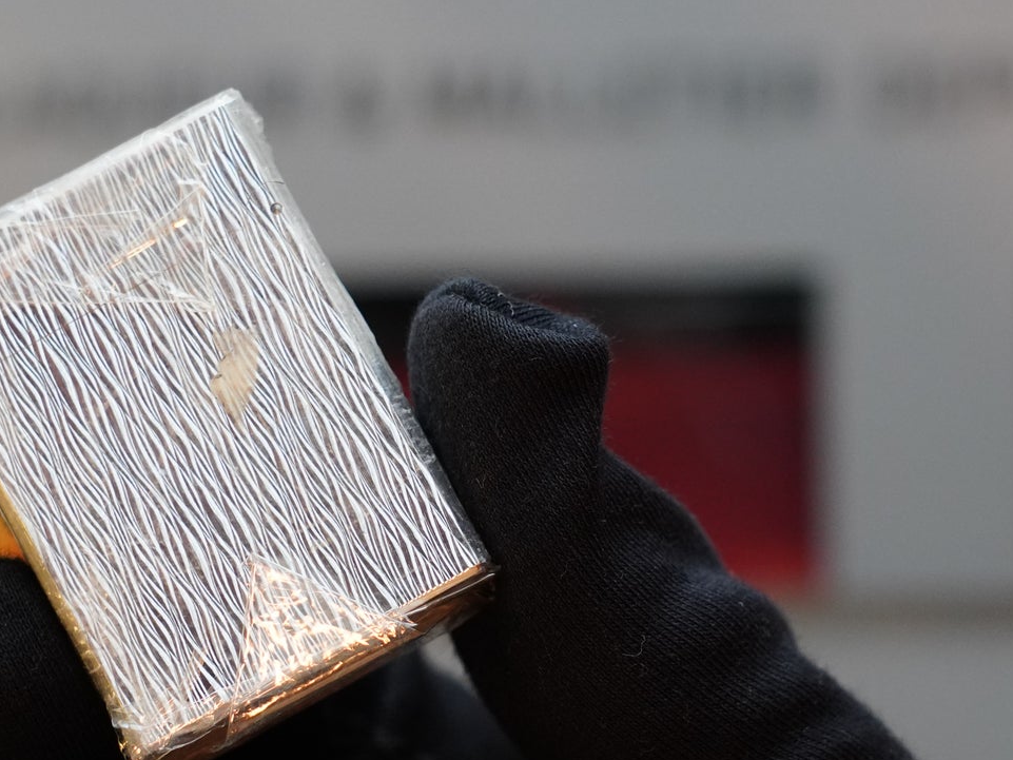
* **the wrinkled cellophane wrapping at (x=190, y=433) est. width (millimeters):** 35
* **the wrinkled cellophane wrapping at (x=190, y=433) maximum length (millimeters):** 50
